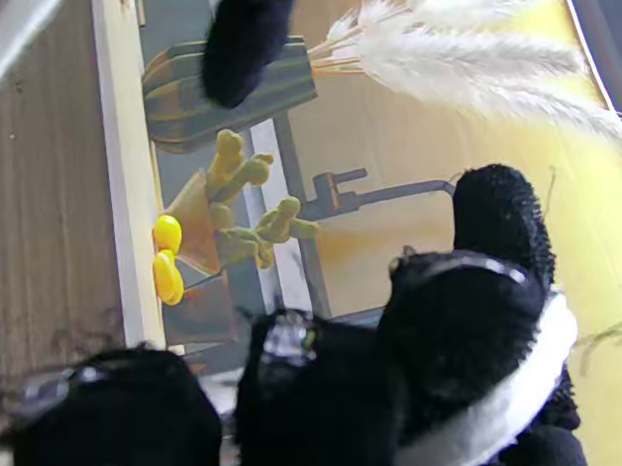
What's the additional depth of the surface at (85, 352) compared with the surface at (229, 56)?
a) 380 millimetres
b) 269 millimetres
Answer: b
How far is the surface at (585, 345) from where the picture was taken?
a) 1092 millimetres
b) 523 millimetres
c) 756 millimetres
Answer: b
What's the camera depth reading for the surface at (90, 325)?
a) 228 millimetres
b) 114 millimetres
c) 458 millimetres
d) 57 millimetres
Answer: c
